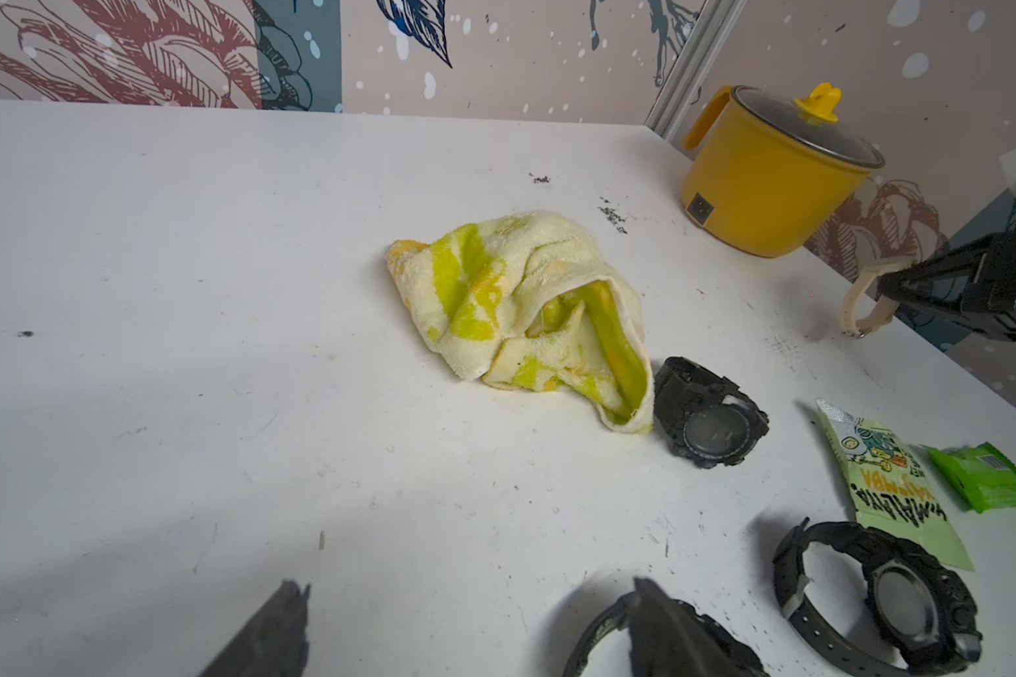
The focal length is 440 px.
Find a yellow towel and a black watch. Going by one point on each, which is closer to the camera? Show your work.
Yellow towel: at (517, 301), depth: about 29.5 cm
Black watch: at (923, 609), depth: about 22.5 cm
Depths: 22.5 < 29.5
Answer: black watch
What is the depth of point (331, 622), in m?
0.189
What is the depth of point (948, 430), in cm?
40.2
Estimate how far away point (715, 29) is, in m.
0.689
